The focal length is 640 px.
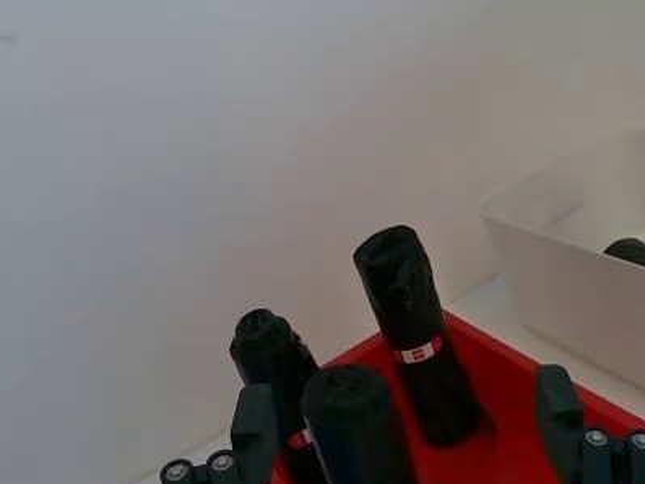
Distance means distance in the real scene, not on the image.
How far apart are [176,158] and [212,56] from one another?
8.1 centimetres

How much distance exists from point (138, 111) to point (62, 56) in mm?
61

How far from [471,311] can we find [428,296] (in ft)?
0.710

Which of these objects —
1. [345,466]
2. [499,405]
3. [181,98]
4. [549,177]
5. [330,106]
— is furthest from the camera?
[549,177]

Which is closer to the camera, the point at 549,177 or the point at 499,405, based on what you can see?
the point at 499,405

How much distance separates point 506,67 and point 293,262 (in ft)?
0.894

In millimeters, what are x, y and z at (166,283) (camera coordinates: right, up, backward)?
(-119, -31, -511)

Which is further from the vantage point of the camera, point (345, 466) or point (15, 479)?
point (15, 479)

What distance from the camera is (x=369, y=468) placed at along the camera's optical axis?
0.285m

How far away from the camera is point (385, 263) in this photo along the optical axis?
391mm

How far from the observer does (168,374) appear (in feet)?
1.745

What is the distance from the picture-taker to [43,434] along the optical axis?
503mm

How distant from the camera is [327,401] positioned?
28.2cm

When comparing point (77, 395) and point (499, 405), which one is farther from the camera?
point (77, 395)

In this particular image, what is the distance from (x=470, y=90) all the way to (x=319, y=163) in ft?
0.538

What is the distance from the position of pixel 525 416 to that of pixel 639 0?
18.67 inches

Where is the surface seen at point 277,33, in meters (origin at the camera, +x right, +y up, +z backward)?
(-0.035, 0.163, -0.494)

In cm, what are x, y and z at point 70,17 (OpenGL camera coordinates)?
(-17.1, 15.3, -43.7)

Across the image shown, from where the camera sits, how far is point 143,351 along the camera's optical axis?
0.518 metres

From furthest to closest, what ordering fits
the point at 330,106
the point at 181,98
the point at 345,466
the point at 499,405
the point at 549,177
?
the point at 549,177 → the point at 330,106 → the point at 181,98 → the point at 499,405 → the point at 345,466

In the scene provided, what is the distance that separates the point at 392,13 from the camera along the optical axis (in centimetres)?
52.7

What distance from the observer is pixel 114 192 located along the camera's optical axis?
477 mm

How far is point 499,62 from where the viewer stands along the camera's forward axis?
584 millimetres
